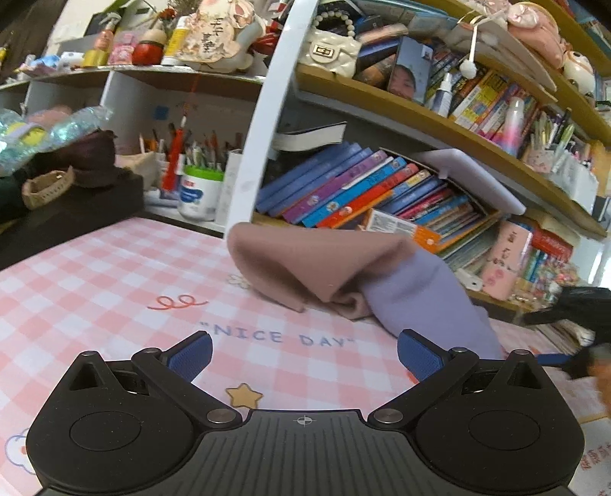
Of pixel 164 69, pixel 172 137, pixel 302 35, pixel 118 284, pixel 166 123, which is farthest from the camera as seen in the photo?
pixel 166 123

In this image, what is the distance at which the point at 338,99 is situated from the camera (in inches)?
20.21

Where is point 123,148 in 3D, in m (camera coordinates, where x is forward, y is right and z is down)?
(0.589, -0.474, -0.299)

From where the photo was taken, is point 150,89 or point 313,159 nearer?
point 313,159

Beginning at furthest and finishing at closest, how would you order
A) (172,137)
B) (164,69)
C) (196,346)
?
1. (172,137)
2. (164,69)
3. (196,346)

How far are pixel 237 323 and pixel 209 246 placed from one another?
8.06 inches

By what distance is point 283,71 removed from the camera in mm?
394

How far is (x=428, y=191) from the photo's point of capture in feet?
1.769

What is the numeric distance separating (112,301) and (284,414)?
0.241 metres

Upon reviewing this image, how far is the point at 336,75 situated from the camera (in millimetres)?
413

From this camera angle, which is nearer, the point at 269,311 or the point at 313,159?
the point at 269,311

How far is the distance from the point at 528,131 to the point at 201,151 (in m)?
0.796

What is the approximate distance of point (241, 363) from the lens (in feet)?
0.708

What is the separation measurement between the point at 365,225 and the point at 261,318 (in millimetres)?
303

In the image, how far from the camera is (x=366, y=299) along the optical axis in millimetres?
338

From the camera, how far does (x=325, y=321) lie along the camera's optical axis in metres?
0.326

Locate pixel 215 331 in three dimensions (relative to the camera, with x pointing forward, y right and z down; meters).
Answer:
(0.243, -0.081, 0.061)

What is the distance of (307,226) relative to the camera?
563 mm

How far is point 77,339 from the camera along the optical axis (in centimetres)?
16.2

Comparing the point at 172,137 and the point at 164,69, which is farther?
the point at 172,137

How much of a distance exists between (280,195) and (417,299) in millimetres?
347

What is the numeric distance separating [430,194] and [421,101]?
193mm

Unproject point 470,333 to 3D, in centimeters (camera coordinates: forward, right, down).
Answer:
(28.7, 19.2, 8.2)
